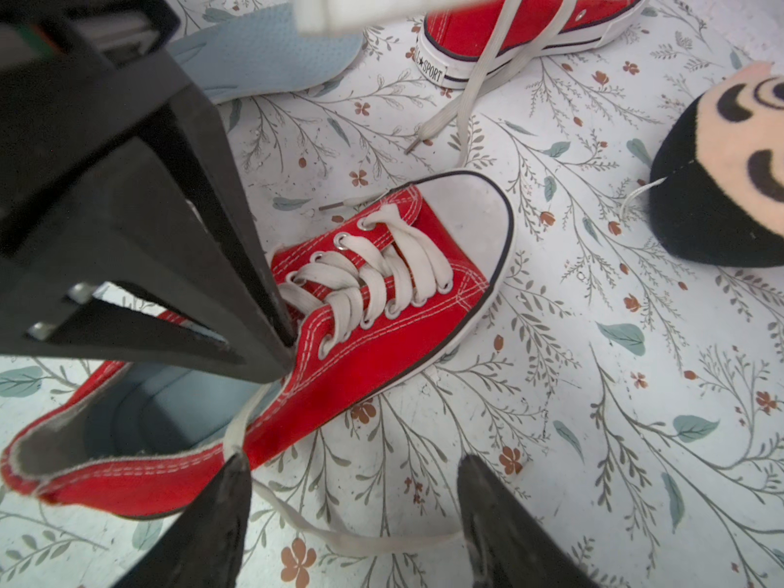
**Question:** Would moving the gripper rightward in the image take it from the shoe at pixel (390, 286) toward the blue-grey insole at pixel (249, 56)?
**Answer:** No

**Question:** Suppose the blue-grey insole at pixel (249, 56) stays put and the gripper edges left from the camera's view. Does the gap between them shrink?
**Answer:** Yes

